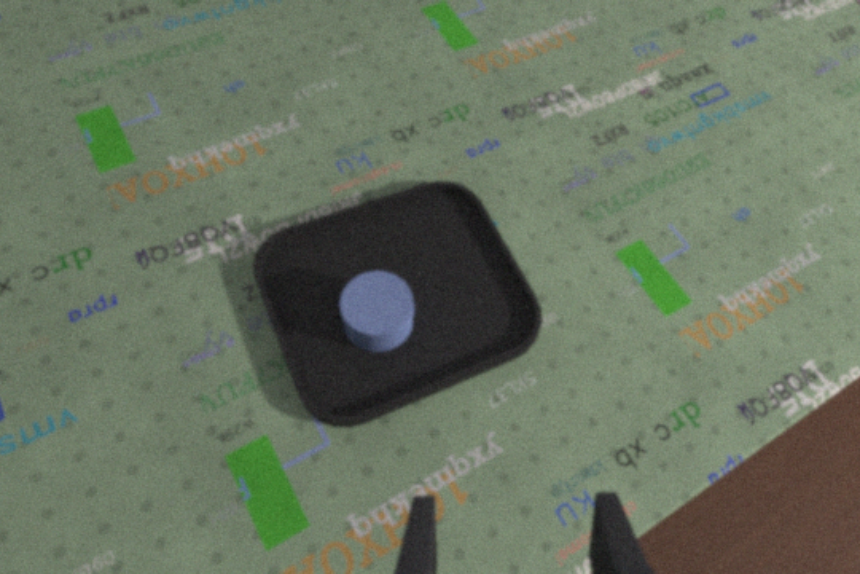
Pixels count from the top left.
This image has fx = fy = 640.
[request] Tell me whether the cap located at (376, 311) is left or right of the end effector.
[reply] Relative to the gripper, the cap located at (376, 311) is on the left.
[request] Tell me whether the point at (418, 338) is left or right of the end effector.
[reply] Relative to the gripper, the point at (418, 338) is on the left.
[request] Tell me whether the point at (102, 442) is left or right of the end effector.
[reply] Relative to the gripper, the point at (102, 442) is on the left.
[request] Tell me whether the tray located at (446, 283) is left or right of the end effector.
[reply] Relative to the gripper, the tray located at (446, 283) is on the left.
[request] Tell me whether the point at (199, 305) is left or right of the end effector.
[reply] Relative to the gripper, the point at (199, 305) is on the left.
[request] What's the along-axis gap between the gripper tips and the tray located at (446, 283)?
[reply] Along the gripper's pointing direction, the tray located at (446, 283) lies ahead of the fingertips by 303 mm.
